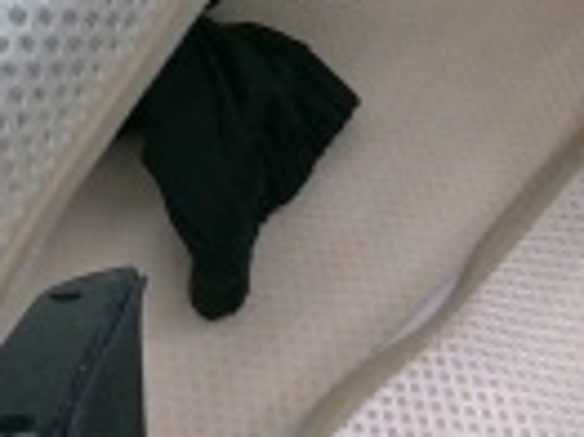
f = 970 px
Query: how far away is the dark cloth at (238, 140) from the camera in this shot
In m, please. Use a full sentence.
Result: The z-distance from the camera to the dark cloth at (238, 140) is 0.236 metres.
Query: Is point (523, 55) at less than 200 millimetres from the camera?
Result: no
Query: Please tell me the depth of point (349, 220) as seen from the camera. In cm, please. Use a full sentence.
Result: Seen from the camera, point (349, 220) lies at a depth of 25.6 centimetres.
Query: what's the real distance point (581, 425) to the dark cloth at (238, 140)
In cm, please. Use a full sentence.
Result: The distance separating point (581, 425) and the dark cloth at (238, 140) is roughly 10.7 centimetres.
